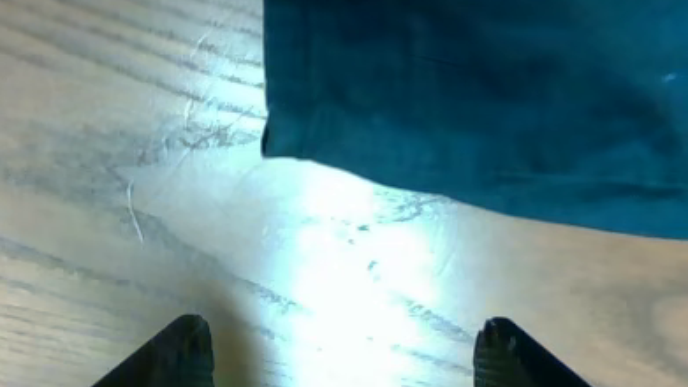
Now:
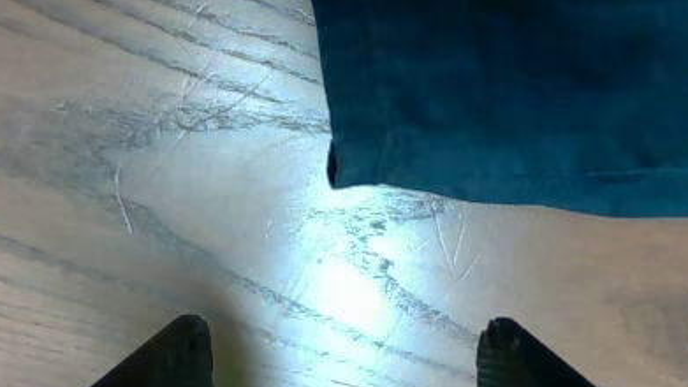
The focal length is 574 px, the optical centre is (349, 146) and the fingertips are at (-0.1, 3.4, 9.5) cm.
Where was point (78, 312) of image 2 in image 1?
[94, 315]
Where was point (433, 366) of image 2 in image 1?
[419, 357]
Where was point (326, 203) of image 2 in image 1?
[316, 210]
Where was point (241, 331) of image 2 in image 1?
[243, 329]
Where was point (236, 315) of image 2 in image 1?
[238, 314]
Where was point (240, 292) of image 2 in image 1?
[241, 293]
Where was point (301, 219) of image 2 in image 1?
[295, 225]
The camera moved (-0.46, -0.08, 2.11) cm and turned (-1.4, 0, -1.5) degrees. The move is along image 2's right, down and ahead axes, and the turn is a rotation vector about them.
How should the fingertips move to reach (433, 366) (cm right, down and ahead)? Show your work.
In image 1: (419, 357)
Lens distortion: small
Without the rotation = (419, 357) rotated by (1.4, 0, 1.5) degrees = (413, 343)
Shift in y = 343 - 366 = -23 px
Pixels from centre = 343 - 146 = 197 px
Depth = (focal length × move down - pixels from centre × move ahead) / shift = (574 × (-0.08) - 197 × 2.11) / (-23) = (-45.92 - 415.67) / (-23) = -461.59 / (-23) = 20.1 cm
Right of the camera = (x - centre x) × depth / focal length = (433 - 349) × 20.1 / 574 = 2.9 cm
Down from the camera = (y - centre y) × depth / focal length = (366 - 146) × 20.1 / 574 = 7.7 cm
Offset = (right, down, depth) - fingertips = (2.9, 7.7, 20.1) - (-0.1, 3.4, 9.5) = (3.0, 4.3, 10.6) cm
Between the fingers? no
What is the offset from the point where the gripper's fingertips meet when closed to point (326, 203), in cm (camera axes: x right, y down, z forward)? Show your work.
In image 1: (316, 210)
Lens distortion: small
Without the rotation = (316, 210) rotated by (1.4, 0, 1.5) degrees = (315, 195)
Shift in x = 315 - 326 = -11 px
Pixels from centre = 315 - 349 = -34 px
Depth = (focal length × move right - pixels from centre × move ahead) / shift = (574 × (-0.46) - (-34) × 2.11) / (-11) = (-264.04 - (-71.74)) / (-11) = -192.3 / (-11) = 17.5 cm
Right of the camera = (x - centre x) × depth / focal length = (326 - 349) × 17.5 / 574 = -0.7 cm
Down from the camera = (y - centre y) × depth / focal length = (203 - 146) × 17.5 / 574 = 1.7 cm
Offset = (right, down, depth) - fingertips = (-0.7, 1.7, 17.5) - (-0.1, 3.4, 9.5) = (-0.6, -1.7, 8.0) cm
Between the fingers? no
